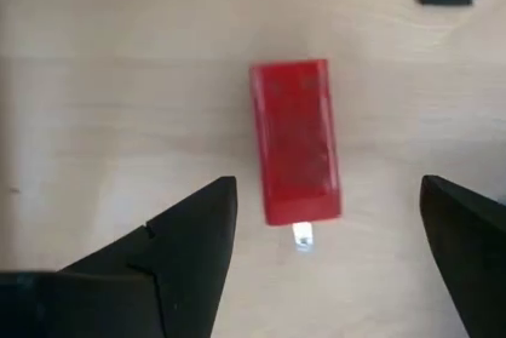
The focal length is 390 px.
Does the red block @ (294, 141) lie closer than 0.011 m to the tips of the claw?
No

